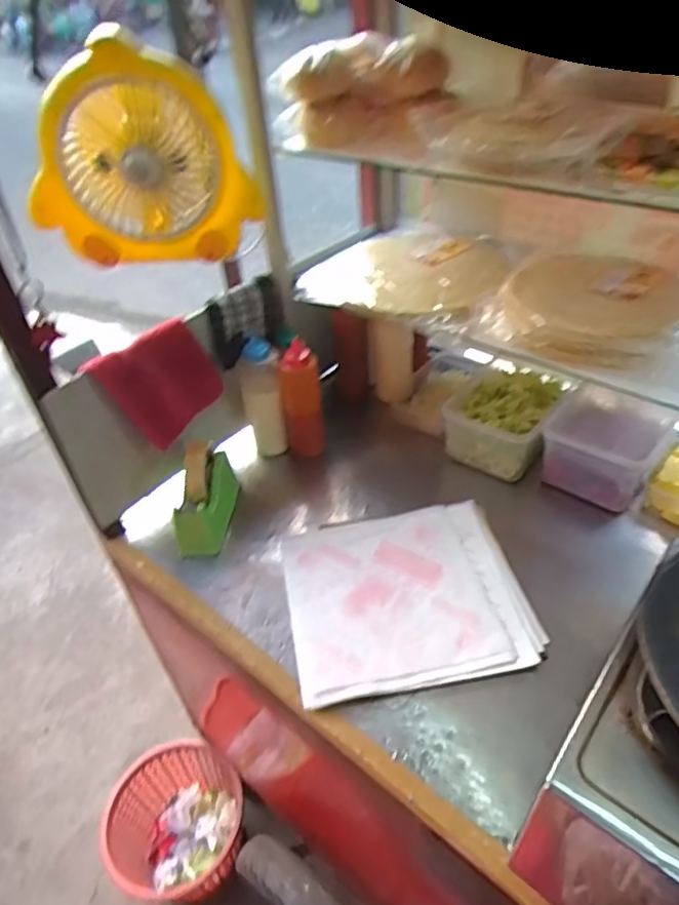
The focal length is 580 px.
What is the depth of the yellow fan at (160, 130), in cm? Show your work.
Endpoints: (112, 22), (112, 266)
Physical size ≈ 30.3 cm
Size in pixels = 266 − 22 = 244 px
Depth = focal length × physical size / size in pixels = 580 × 30.3 / 244 = 72.0 cm
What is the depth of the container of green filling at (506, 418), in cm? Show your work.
Endpoints: (525, 368), (476, 470)
Physical size ≈ 18.4 cm
Size in pixels = √((525 − 476)² + (470 − 368)²) = 113 px
Depth = focal length × physical size / size in pixels = 580 × 18.4 / 113 = 94.4 cm
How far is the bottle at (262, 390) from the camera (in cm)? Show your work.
Endpoints: (254, 337), (267, 458)
Physical size ≈ 19.5 cm
Size in pixels = √((267 − 254)² + (458 − 337)²) = 122 px
Depth = focal length × physical size / size in pixels = 580 × 19.5 / 122 = 92.7 cm
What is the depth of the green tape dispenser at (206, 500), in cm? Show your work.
Endpoints: (208, 446), (186, 557)
Physical size ≈ 16.4 cm
Size in pixels = √((208 − 186)² + (557 − 446)²) = 113 px
Depth = focal length × physical size / size in pixels = 580 × 16.4 / 113 = 84.2 cm
